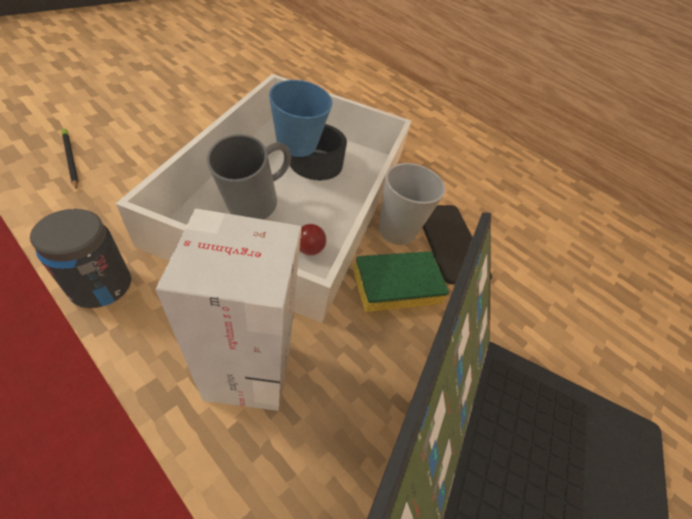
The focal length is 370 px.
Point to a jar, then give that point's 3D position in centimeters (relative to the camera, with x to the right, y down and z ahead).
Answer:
(81, 257), at (-25.2, -0.2, 35.6)

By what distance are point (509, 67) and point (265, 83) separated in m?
0.473

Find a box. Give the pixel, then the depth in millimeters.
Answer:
(233, 305), 228 millimeters

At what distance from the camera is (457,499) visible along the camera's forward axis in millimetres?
343

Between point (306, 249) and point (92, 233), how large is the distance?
0.229m

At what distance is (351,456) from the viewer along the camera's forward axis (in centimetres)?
36.3

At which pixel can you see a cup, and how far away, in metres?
(403, 210), 0.487 metres

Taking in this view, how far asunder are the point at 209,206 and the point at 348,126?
291 millimetres

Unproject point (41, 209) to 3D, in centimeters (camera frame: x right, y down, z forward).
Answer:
(-39.9, -6.5, 49.0)

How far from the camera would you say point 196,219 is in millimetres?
259

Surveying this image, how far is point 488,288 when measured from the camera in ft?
1.258

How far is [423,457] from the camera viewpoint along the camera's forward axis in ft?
0.763

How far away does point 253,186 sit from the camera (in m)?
0.458

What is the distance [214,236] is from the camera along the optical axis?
25.1cm

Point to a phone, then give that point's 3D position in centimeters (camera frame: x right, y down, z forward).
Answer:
(448, 240), at (15.4, -2.9, 56.1)

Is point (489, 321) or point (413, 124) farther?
point (413, 124)

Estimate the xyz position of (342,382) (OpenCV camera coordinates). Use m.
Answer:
(-0.003, 0.134, 0.408)

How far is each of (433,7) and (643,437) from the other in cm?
82.2

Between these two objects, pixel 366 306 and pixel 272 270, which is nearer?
pixel 272 270

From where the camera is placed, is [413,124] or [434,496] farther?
[413,124]

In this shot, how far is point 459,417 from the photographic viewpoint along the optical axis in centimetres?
33.3
